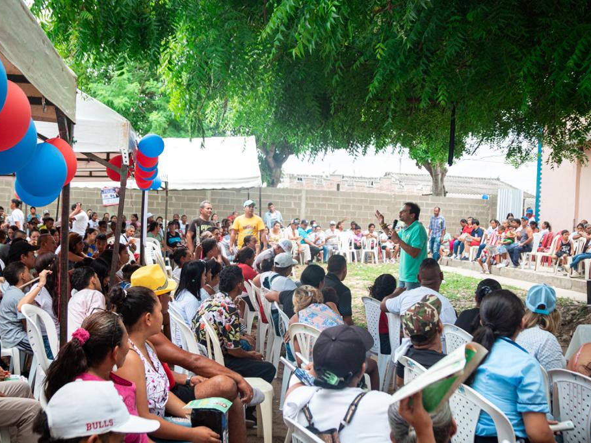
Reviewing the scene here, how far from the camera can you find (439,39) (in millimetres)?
4842

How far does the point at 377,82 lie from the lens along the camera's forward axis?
454 centimetres

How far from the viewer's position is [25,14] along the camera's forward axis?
310cm

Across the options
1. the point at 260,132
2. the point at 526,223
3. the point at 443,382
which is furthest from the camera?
the point at 526,223

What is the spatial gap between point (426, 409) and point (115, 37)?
15.7 feet

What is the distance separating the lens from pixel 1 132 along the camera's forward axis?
2.88m

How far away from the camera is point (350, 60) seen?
584 cm

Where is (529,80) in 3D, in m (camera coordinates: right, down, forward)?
(1.75, -1.05, 4.26)

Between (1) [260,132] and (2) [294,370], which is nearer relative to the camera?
(2) [294,370]

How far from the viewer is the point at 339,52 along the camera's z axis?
222 inches

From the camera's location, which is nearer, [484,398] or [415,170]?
[484,398]

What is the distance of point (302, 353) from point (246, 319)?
106 inches

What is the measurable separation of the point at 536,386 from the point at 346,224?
2153cm

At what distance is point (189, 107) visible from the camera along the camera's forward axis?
5.97 metres

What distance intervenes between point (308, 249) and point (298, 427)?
58.2ft

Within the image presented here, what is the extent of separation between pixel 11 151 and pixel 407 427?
9.15 ft

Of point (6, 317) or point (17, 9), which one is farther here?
point (6, 317)

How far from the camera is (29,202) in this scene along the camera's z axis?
433cm

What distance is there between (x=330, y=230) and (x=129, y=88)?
1107 cm

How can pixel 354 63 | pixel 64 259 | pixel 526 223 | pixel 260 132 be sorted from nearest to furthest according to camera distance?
pixel 64 259
pixel 354 63
pixel 260 132
pixel 526 223

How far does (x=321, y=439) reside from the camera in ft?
7.60

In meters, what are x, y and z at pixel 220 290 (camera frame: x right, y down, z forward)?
(-0.68, 0.63, 5.16)

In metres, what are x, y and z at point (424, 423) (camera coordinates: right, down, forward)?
(0.37, 0.59, 1.65)
